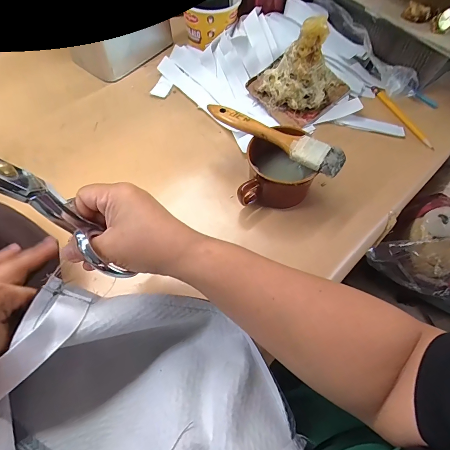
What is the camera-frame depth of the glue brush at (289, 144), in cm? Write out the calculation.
Edge pixels: (206, 107), (343, 166)
True size parallel to the image plane ≈ 17.2 cm
Size in pixels = sqrt((343 - 206)^2 + (166 - 107)^2) = 149 px
Focal length ≈ 310 px
Distance = focal length * true size / size in pixels = 310 * 17.2 / 149 = 35.8 cm
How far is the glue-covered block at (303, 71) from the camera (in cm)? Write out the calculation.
Edge pixels: (250, 94), (326, 17)
True size parallel to the image plane ≈ 15.4 cm
Size in pixels = sqrt((326 - 250)^2 + (94 - 17)^2) = 108 px
Distance = focal length * true size / size in pixels = 310 * 15.4 / 108 = 44.2 cm
